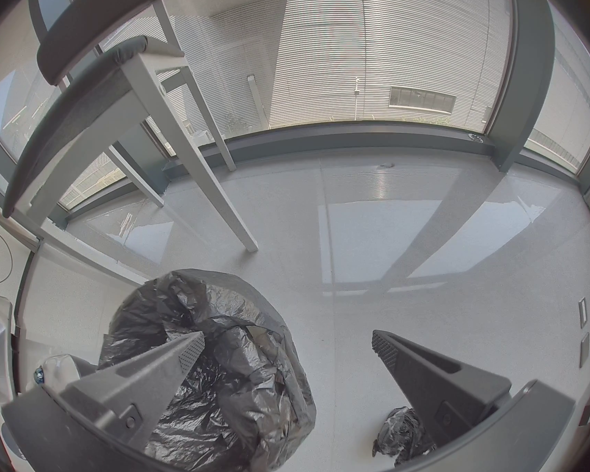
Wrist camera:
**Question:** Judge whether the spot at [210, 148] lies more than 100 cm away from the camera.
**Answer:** No.

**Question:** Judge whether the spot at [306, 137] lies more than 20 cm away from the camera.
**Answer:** Yes.

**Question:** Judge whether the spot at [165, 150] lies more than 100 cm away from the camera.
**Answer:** No.

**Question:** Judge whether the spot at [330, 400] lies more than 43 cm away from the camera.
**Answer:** No.

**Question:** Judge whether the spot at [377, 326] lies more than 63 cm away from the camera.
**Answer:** No.

